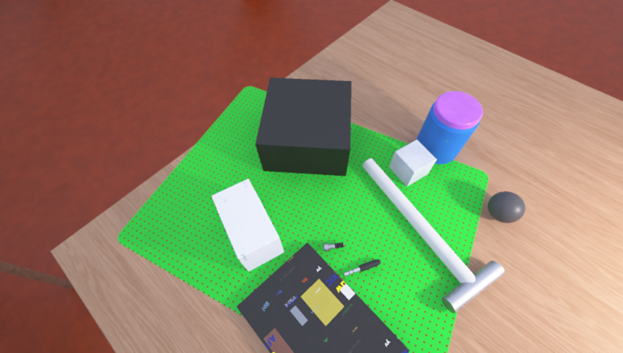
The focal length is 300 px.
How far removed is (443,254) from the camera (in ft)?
1.627

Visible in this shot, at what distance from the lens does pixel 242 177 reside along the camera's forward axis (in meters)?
0.604

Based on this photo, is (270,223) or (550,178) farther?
(550,178)

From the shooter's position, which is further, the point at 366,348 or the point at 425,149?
the point at 425,149

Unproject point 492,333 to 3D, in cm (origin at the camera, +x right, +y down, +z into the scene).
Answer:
(27.9, 24.2, 45.6)

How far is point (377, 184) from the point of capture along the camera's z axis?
0.577 metres

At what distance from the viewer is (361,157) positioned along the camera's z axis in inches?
24.56

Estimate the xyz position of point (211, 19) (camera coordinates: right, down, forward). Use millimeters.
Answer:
(-714, -1126, 2124)

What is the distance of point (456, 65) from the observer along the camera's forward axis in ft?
2.503

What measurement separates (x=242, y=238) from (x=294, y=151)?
181 mm

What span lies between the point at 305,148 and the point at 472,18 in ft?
7.219

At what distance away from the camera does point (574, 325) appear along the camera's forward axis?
46.0 cm

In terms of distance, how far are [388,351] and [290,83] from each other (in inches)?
19.86

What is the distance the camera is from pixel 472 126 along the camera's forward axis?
517 millimetres

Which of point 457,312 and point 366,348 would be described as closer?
point 366,348

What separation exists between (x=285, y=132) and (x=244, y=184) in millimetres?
122

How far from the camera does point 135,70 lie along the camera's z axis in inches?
73.39
